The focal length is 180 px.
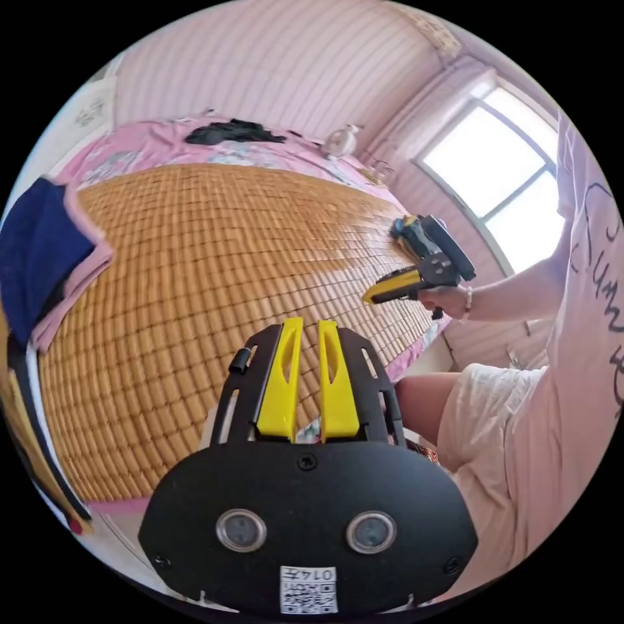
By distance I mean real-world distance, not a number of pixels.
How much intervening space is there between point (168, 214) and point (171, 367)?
488mm

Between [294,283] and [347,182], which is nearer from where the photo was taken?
[294,283]

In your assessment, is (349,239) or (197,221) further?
(349,239)

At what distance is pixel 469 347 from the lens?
87.12 inches

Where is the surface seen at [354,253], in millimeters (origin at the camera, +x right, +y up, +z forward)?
(175, 285, 775)

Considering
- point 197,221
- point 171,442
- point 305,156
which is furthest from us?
point 305,156

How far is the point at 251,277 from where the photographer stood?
0.483 m

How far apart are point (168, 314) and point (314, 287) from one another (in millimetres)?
415

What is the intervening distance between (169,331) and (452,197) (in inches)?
119.95

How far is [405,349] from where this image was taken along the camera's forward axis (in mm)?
677

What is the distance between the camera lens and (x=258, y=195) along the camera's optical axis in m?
0.650

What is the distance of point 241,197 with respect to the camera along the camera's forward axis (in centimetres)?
60.0

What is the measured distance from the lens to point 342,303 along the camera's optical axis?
1.982ft

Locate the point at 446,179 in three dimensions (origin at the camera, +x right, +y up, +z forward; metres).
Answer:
(1.853, 1.946, 1.731)

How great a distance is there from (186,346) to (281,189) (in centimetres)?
79.2

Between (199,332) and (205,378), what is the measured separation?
0.335 ft

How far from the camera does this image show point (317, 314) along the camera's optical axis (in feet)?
1.756

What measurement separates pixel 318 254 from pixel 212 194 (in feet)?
1.573

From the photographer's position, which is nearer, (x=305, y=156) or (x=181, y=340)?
(x=181, y=340)

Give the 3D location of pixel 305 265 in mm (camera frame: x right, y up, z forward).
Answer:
(-33, 174, 599)

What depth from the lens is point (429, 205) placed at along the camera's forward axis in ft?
6.495

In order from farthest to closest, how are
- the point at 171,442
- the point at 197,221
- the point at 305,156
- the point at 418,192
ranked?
the point at 418,192
the point at 305,156
the point at 197,221
the point at 171,442

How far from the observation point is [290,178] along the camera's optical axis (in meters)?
0.834
